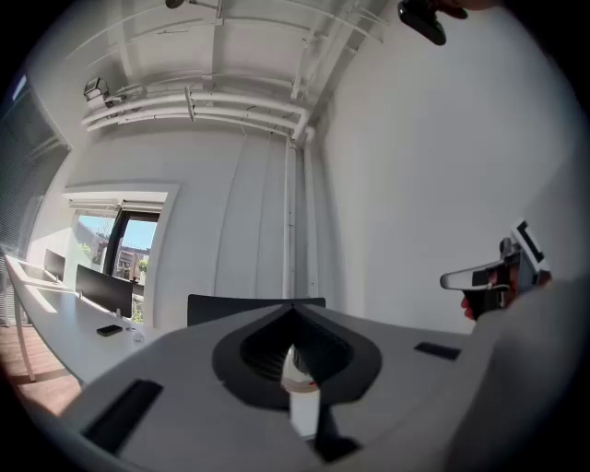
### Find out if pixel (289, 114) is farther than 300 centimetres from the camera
no

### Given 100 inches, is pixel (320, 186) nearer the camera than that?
yes

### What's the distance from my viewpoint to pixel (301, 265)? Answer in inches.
Maybe 44.8 inches.

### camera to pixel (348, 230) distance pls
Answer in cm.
It's roughly 112.2 centimetres from the lens.

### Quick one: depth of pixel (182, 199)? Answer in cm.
It's about 99.5 centimetres away.

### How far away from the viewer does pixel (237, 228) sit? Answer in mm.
1076 millimetres from the camera.

